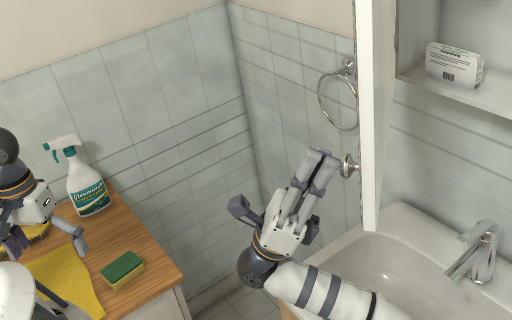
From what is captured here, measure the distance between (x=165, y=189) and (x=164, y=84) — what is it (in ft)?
1.32

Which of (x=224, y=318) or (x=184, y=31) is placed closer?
(x=184, y=31)

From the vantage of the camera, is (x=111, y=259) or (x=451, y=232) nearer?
(x=451, y=232)

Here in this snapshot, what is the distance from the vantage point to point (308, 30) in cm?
131.3

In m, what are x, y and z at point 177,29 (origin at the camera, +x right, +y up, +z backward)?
(-0.253, 0.420, -1.550)

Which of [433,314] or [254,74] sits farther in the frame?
[254,74]

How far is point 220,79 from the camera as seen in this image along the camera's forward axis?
1720mm

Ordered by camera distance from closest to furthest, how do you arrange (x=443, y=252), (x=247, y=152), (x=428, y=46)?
(x=428, y=46)
(x=443, y=252)
(x=247, y=152)

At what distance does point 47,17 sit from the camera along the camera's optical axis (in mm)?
1322

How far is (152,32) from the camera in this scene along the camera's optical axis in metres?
1.51

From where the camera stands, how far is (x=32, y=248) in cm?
139.1

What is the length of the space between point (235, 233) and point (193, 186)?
354mm

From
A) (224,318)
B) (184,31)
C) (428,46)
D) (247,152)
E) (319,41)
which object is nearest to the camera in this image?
(428,46)

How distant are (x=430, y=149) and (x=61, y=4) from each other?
1.05 metres

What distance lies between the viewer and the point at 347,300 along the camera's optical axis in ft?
2.37

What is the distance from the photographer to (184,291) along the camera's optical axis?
204.6 cm

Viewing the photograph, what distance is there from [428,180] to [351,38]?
1.302 ft

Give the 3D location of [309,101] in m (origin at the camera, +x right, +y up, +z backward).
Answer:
(0.163, 0.178, -1.463)

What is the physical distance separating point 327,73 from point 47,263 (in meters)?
0.92

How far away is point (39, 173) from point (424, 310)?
116.3 cm

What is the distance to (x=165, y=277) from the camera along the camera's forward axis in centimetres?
121.8

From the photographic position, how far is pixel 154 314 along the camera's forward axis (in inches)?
48.19

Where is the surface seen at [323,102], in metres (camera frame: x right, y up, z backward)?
(0.197, 0.168, -1.404)
